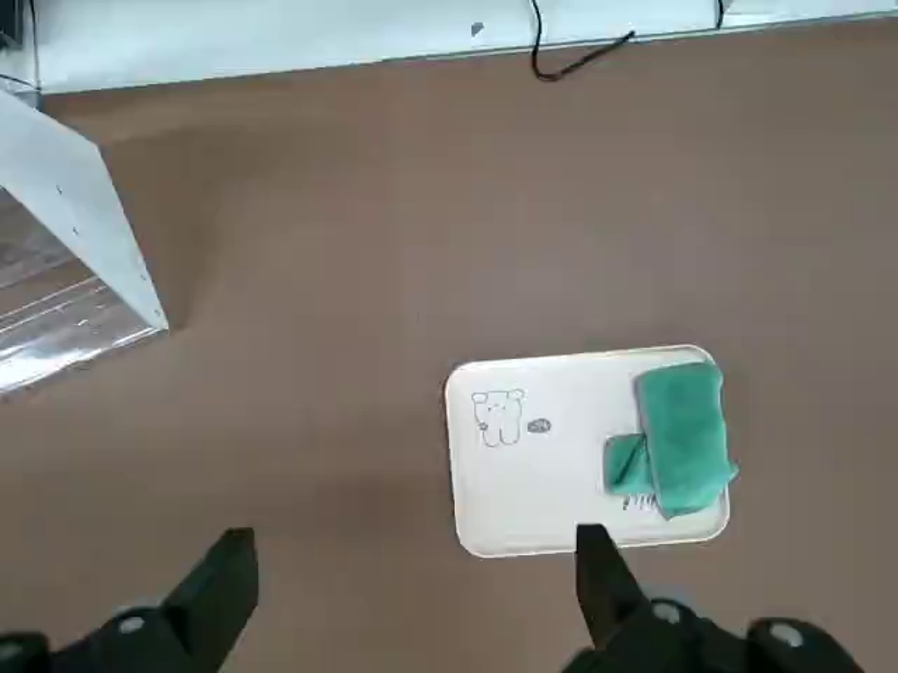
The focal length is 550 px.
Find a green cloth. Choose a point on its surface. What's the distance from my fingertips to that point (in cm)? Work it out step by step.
Where the fingertips would meet: pixel (421, 528), depth ≈ 15.6 cm
Green cloth: pixel (678, 461), depth ≈ 58.6 cm
Forward = object depth - fingertip depth = 58.6 - 15.6 = 43.0 cm
Right of the fingertips ≈ 25.4 cm
Down from the fingertips ≈ 8.0 cm
Straight-line distance = √(forward² + right² + down²) = √(43.0² + 25.4² + 8.0²) = 50.6 cm
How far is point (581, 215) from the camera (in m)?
0.63
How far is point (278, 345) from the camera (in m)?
0.63
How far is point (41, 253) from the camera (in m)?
0.64
